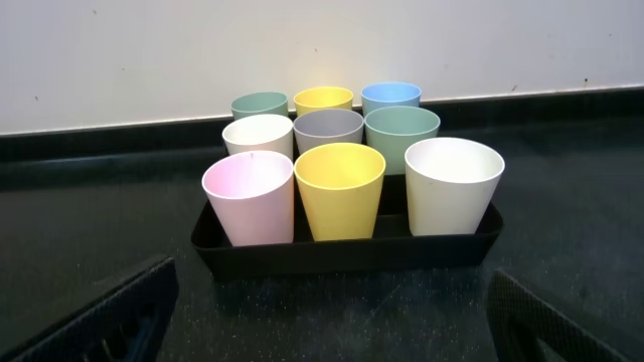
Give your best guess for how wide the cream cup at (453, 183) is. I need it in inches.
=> Maybe 3 in.
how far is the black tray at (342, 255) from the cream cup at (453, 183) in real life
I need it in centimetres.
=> Best guess: 11 cm.
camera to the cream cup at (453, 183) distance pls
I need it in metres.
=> It's about 0.26 m away.
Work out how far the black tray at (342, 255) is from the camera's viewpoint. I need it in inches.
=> 11 in or so.
